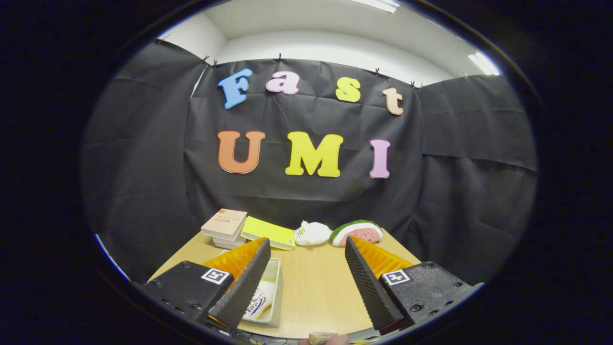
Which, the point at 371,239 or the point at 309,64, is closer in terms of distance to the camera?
the point at 371,239

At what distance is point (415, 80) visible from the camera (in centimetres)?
94.5

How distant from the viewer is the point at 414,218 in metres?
1.091

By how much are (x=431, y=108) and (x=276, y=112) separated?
1.281m

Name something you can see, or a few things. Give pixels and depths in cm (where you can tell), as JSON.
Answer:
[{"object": "wooden table", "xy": [315, 287], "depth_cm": 39.7}, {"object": "small white plush toy", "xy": [312, 234], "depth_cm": 69.2}, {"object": "watermelon-slice plush", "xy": [358, 231], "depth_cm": 68.9}, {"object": "white shoe", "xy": [261, 299]}, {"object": "clear storage box", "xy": [275, 287]}]

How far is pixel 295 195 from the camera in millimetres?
967

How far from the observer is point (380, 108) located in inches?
39.06

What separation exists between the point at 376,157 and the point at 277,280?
101.9cm

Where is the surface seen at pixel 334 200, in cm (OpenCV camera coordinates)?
(15.1, 18.2, 99.3)

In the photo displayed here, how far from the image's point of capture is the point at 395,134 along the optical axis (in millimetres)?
1020

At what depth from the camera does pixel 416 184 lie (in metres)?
1.071

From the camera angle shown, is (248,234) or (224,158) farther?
(224,158)

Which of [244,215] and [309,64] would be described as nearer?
[244,215]

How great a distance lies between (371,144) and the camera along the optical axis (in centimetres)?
101.4

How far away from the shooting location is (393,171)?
1.052 m

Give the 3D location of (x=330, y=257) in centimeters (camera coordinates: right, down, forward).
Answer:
(9.0, 42.8, 61.3)

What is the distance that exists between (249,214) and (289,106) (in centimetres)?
86.1

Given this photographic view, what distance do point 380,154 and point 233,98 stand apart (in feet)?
3.754
